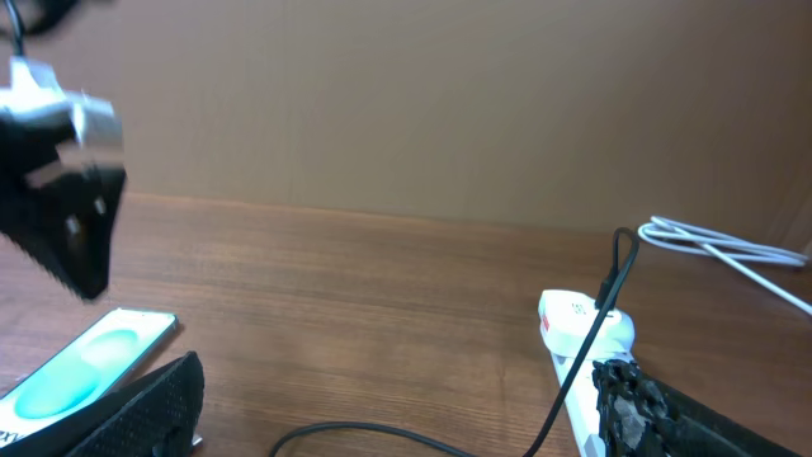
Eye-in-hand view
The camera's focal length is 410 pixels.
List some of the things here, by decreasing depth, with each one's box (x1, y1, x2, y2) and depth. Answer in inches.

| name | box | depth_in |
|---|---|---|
| white cable | [638, 216, 812, 315] | 23.9 |
| white plastic device | [538, 289, 634, 457] | 13.5 |

